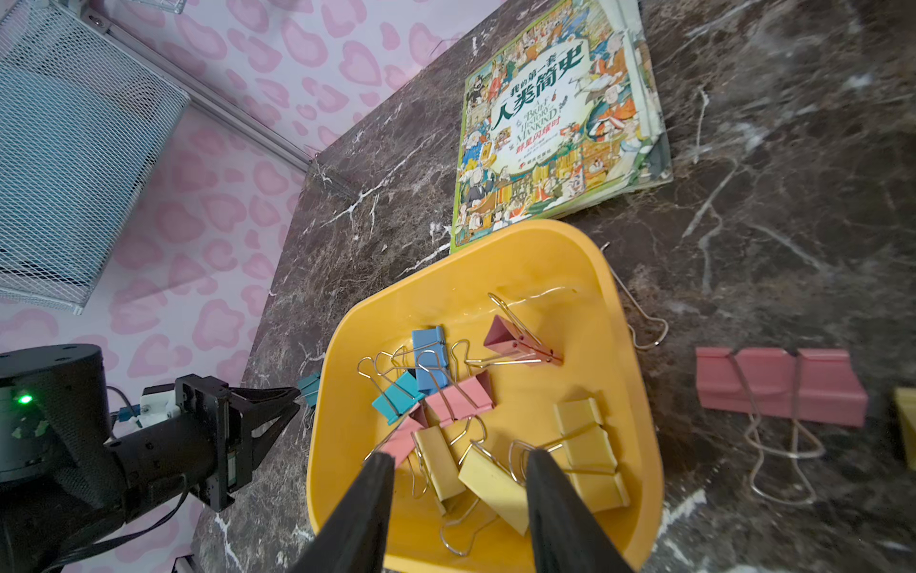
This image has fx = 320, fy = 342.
[request] If this image were spun half a turn, would the gripper appear left of the book?
[reply] no
[request] If I draw an arrow from the book to the gripper, does it point right or left?
[reply] left
